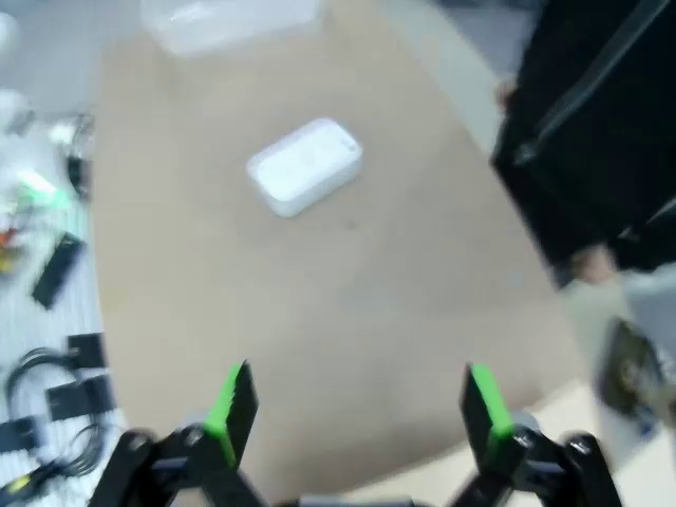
Looking at this photo, what's the depth of the blurred unwrapped clock at (x=304, y=165)?
467 mm
Distance, the blurred unwrapped clock at (x=304, y=165) to the point at (x=248, y=27)?
343 mm
I'm trying to tell which is farther from the camera, the point at (x=637, y=294) or the point at (x=170, y=349).
the point at (x=637, y=294)
Which is the more faraway one, the point at (x=248, y=27) or the point at (x=148, y=189)?
the point at (x=248, y=27)
What is the depth value of the point at (x=214, y=327)?
439 mm
Identify whichever of the point at (x=493, y=305) and the point at (x=463, y=100) lies farther from the camera.
the point at (x=463, y=100)
distance the point at (x=170, y=349) and the point at (x=463, y=100)
1771 mm
